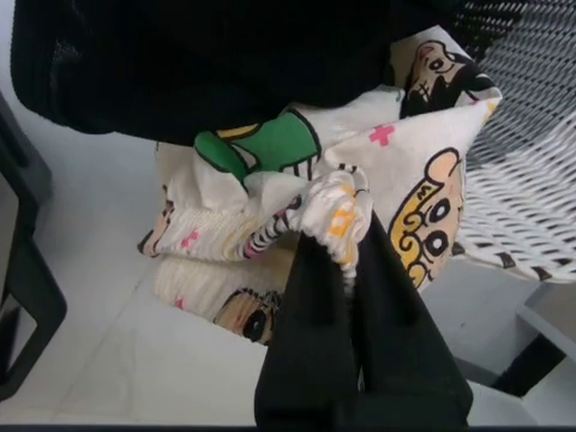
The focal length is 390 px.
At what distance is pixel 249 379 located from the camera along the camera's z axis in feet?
2.809

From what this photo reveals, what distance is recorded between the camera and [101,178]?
55.9 cm

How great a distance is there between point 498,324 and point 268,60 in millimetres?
1219

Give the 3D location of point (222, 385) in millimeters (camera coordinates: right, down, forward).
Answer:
(-139, 365, 838)

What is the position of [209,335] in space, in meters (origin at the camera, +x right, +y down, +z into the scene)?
(-0.150, 0.231, 0.758)

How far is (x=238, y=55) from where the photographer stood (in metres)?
0.115

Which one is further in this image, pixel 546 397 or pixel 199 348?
pixel 546 397

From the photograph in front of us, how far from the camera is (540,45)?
1.359 feet

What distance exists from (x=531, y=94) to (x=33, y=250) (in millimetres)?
513

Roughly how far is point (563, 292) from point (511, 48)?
84.9 cm

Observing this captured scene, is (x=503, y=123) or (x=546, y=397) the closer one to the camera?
(x=503, y=123)

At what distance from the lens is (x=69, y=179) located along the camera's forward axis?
1.791 feet

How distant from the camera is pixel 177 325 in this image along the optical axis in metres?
0.722

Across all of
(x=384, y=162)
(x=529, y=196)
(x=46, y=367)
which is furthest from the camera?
(x=46, y=367)

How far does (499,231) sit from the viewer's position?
24.9 centimetres

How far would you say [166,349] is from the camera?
0.740 m

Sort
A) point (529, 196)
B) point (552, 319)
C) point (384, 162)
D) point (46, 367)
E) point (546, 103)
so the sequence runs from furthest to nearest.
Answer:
point (552, 319) → point (46, 367) → point (546, 103) → point (529, 196) → point (384, 162)

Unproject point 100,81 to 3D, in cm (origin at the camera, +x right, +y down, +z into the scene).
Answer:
(-5.8, -4.2, 12.4)

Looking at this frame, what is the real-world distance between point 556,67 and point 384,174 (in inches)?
14.58

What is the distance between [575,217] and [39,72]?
1.086ft

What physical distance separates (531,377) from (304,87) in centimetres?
144.4

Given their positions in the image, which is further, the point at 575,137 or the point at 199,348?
the point at 199,348

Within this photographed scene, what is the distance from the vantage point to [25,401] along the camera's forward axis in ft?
2.244
